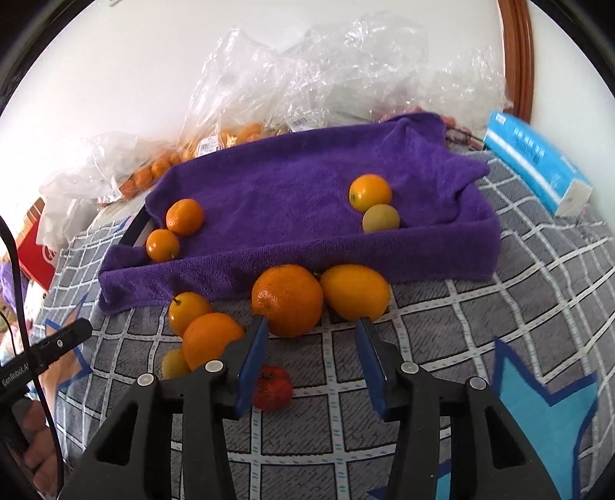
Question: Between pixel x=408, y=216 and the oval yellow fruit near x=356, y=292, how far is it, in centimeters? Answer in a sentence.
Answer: Going straight from the oval yellow fruit near x=356, y=292 to pixel x=408, y=216 covers 9.5 cm.

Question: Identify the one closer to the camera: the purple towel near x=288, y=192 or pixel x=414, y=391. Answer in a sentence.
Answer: Of the purple towel near x=288, y=192 and pixel x=414, y=391, the camera is closer to pixel x=414, y=391.

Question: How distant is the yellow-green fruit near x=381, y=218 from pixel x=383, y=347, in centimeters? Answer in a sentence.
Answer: In the real scene, pixel x=383, y=347 and the yellow-green fruit near x=381, y=218 are separated by 9.4 cm, point to point.

